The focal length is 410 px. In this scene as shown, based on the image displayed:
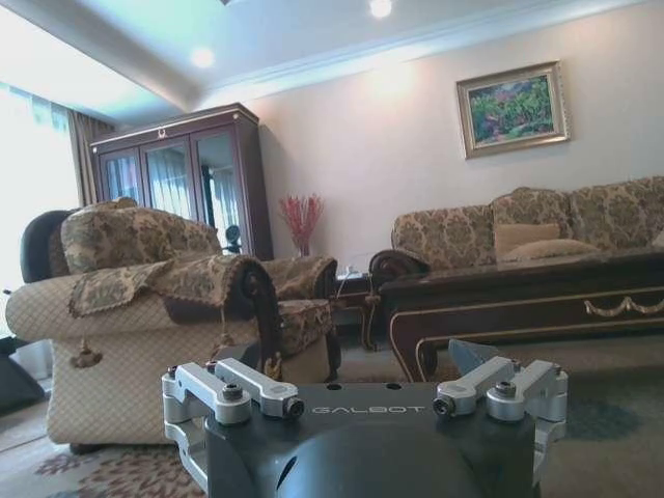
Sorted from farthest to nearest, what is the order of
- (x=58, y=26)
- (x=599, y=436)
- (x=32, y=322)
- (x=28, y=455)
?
(x=58, y=26)
(x=28, y=455)
(x=32, y=322)
(x=599, y=436)

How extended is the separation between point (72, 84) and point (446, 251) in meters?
3.222

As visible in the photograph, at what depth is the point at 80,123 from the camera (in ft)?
12.464

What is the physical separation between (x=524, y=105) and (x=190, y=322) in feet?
10.180

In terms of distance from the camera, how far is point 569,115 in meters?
3.160

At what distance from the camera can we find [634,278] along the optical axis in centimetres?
119.5

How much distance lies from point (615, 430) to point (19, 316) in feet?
6.430

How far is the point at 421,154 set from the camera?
3.434 meters

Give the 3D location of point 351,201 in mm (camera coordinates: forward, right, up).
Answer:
(3576, 161, 464)

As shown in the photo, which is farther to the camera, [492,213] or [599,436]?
[492,213]

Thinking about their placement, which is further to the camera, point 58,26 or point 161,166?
point 161,166

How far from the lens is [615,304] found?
1214mm

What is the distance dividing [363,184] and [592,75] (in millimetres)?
1953

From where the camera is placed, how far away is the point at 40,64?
2.921 metres

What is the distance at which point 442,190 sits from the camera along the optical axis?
339.0cm

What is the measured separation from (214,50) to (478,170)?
2.386 meters

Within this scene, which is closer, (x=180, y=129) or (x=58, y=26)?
(x=58, y=26)

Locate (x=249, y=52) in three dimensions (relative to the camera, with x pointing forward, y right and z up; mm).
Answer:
(3447, -705, 1718)

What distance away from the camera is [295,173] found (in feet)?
12.169

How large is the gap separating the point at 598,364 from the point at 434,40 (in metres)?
2.811

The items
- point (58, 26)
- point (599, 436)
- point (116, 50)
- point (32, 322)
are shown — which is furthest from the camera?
point (116, 50)

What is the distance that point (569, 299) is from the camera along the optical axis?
4.077ft

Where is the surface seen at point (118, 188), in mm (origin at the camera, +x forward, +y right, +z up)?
(3745, -1968, 614)
